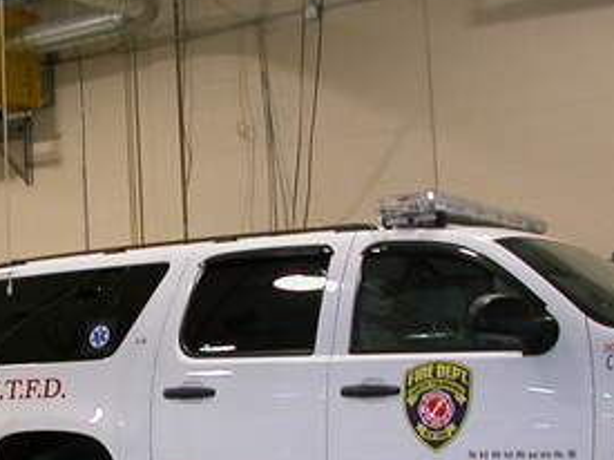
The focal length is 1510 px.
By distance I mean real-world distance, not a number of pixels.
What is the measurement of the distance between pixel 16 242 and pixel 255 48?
371 centimetres

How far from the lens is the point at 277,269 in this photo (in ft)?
25.8

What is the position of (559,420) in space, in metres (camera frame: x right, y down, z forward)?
(1.12, 0.86, 6.95)

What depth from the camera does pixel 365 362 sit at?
289 inches

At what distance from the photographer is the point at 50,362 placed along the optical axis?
8.19 m

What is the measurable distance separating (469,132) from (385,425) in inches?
270

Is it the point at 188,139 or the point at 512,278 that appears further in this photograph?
the point at 188,139

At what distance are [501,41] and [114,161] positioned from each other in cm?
442

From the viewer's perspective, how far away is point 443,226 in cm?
775

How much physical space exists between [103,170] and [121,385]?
8.25 metres

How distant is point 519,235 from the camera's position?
7.72m

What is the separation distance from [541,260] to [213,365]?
171 cm

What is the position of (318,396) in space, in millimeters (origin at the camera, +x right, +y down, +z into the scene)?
(53, 812, 7396)

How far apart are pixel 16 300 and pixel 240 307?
1.50 metres

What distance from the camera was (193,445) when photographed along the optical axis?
7.66 metres

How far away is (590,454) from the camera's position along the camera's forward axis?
6871mm

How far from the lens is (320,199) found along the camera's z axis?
14463 mm

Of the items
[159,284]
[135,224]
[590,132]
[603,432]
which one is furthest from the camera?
[135,224]

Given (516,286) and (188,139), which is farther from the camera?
(188,139)

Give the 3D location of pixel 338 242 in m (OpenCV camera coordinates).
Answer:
(0.15, 0.06, 7.77)

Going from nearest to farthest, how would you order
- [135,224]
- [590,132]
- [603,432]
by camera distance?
[603,432]
[590,132]
[135,224]

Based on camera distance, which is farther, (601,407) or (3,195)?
(3,195)

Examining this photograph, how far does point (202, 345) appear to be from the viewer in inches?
309
